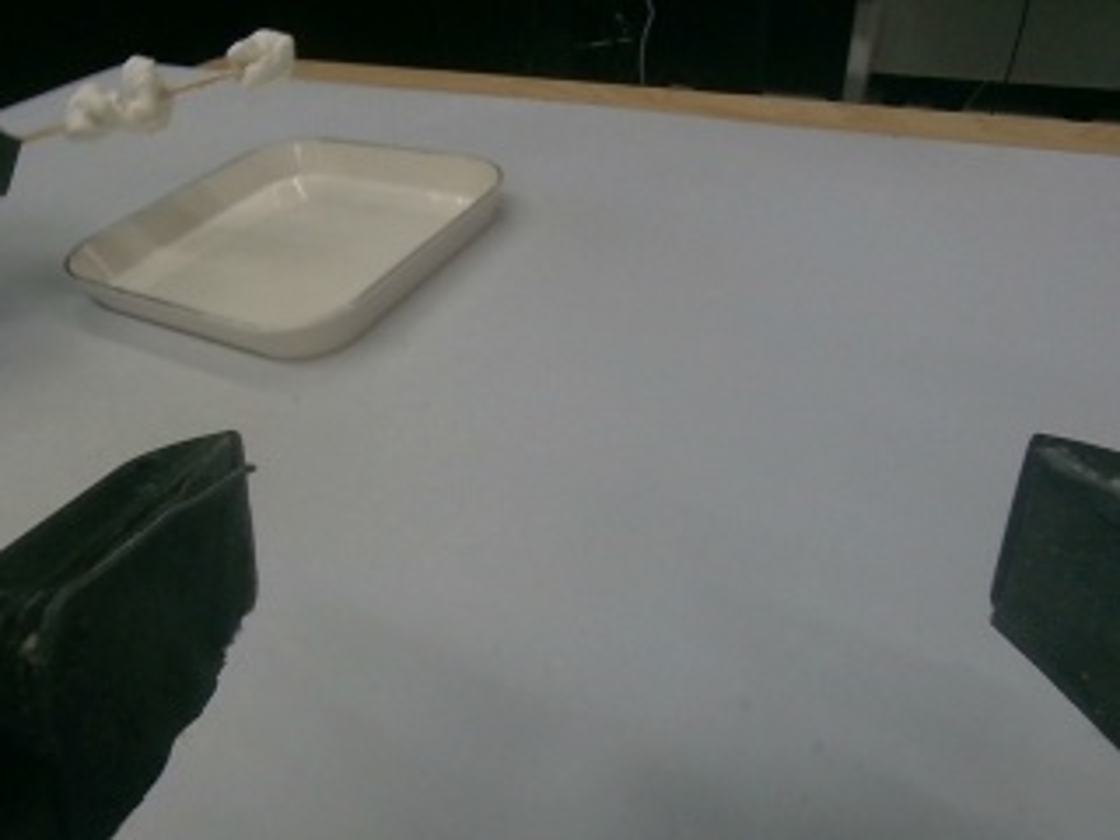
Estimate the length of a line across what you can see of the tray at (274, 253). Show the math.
Actual span ≈ 16.1 cm
Opposite edges: (152, 321), (481, 157)
Span in the image = √((481 - 152)² + (321 - 157)²) = 368 px
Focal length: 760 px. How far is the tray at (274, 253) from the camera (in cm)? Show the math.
Distance from the camera = focal length · actual span / span in the image = 760 · 16.1 / 368 = 33.3 cm
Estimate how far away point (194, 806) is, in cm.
15.6
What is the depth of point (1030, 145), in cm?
38.3
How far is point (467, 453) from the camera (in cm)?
23.0
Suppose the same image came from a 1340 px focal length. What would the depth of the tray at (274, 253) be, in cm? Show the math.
Distance from the camera = focal length · actual span / span in the image = 1340 · 16.1 / 368 = 58.6 cm
